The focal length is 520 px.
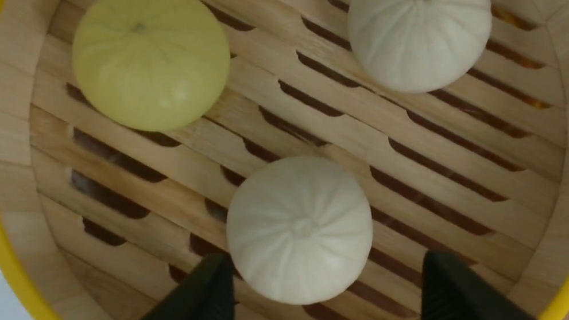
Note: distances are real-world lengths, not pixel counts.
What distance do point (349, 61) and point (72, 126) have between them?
0.374 ft

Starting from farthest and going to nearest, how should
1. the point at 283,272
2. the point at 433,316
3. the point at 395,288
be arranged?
1. the point at 395,288
2. the point at 283,272
3. the point at 433,316

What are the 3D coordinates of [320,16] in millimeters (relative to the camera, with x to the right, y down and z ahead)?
(15, -60, 216)

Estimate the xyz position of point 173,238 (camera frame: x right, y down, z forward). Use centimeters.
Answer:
(-4.3, 3.1, 20.6)

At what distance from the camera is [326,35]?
21.6 cm

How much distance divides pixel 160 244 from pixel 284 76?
3.27 inches

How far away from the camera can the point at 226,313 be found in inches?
4.52

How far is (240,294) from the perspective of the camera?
20.1 centimetres

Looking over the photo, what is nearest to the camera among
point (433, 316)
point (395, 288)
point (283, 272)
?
point (433, 316)

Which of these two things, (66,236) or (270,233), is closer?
(270,233)

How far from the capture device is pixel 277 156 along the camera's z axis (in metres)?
0.21

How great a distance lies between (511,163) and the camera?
0.670 ft

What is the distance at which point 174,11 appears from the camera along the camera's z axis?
0.605ft

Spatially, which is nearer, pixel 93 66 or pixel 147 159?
pixel 93 66

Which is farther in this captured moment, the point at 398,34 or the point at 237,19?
the point at 237,19

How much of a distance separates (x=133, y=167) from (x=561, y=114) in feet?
0.55

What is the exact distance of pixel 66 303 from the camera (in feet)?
0.58

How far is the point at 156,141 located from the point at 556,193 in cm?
15.6

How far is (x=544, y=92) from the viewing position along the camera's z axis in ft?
0.66

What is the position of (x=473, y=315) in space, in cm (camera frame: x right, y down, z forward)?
(3.2, 2.6, 8.6)

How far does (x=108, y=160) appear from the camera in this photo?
0.691 feet

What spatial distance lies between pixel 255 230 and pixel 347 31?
0.09 meters

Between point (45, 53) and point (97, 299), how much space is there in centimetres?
9.7
